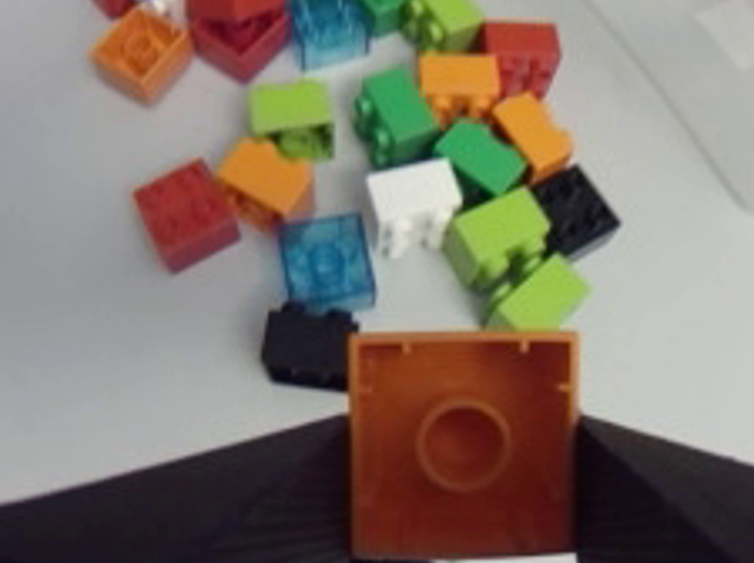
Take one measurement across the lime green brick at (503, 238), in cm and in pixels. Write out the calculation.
Actual size ≈ 3.7 cm
Opposite edges: (454, 263), (544, 218)
Apparent size = √((544 - 454)² + (263 - 218)²) = 101 px
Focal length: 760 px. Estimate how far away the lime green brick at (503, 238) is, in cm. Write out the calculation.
Depth = focal length · actual size / apparent size = 760 · 3.7 / 101 = 27.8 cm
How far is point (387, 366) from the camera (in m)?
0.104
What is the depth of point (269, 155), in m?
0.273
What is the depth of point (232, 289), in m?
0.281
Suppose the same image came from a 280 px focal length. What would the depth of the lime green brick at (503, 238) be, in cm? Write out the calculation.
Depth = focal length · actual size / apparent size = 280 · 3.7 / 101 = 10.3 cm
